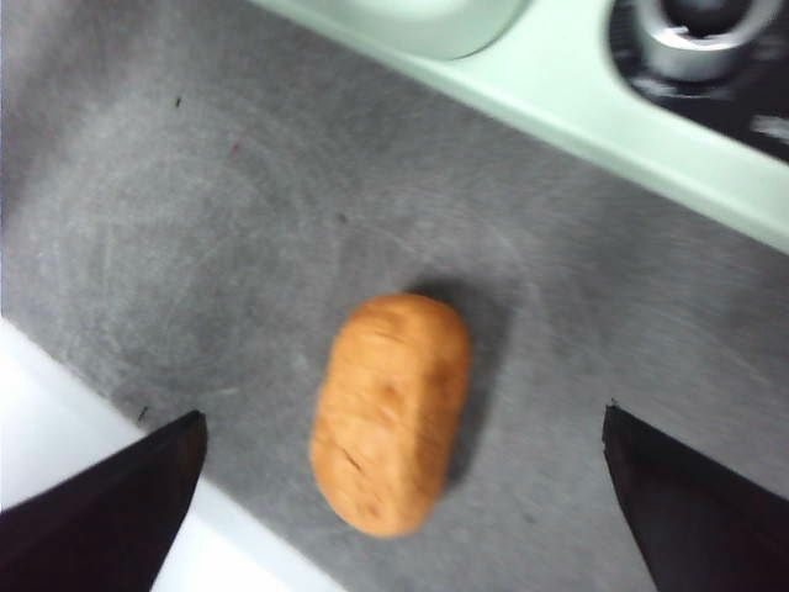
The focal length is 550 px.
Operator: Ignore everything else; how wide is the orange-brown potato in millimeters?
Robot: 55 mm
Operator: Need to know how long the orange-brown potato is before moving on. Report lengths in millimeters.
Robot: 88 mm
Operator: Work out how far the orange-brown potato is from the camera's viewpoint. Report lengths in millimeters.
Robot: 191 mm
